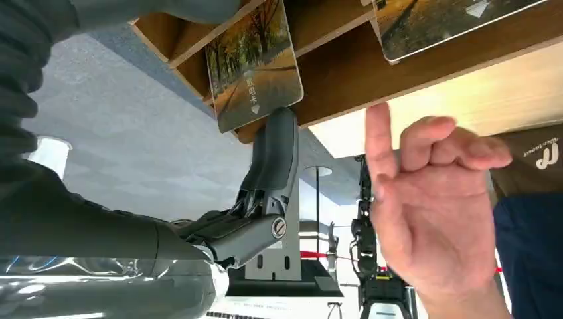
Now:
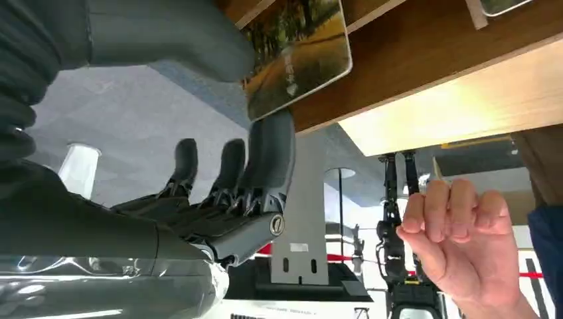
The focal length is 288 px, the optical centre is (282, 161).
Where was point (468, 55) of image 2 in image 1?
[385, 85]
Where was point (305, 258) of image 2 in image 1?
[279, 255]
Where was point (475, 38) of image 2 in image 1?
[390, 72]
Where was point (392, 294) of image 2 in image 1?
[363, 290]
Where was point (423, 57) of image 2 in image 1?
[354, 83]
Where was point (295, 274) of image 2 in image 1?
[268, 270]
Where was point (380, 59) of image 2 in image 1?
[323, 81]
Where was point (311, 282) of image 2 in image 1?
[283, 278]
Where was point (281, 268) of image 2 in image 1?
[255, 265]
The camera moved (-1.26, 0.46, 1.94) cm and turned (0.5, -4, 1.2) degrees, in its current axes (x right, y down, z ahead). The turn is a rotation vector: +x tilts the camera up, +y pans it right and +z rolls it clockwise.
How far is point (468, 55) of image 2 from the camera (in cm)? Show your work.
In image 1: (385, 85)
Lens distortion: small
Corrected for the turn = (385, 85) rotated by (-0.5, 4, -1.2) degrees = (406, 83)
Shift in x = 406 - 468 = -62 px
Pixels from centre = 406 - 282 = 124 px
Depth = (focal length * move right - pixels from centre * move ahead) / shift = (288 * (-1.26) - 124 * 1.94) / (-62) = (-362.88 - 240.56) / (-62) = -603.44 / (-62) = 9.7 cm
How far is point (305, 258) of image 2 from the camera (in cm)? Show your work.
In image 1: (279, 255)
Lens distortion: small
Corrected for the turn = (279, 255) rotated by (-0.5, 4, -1.2) degrees = (301, 258)
Shift in x = 301 - 305 = -4 px, too small to triangulate
Estimated depth ≈ 104.7 cm
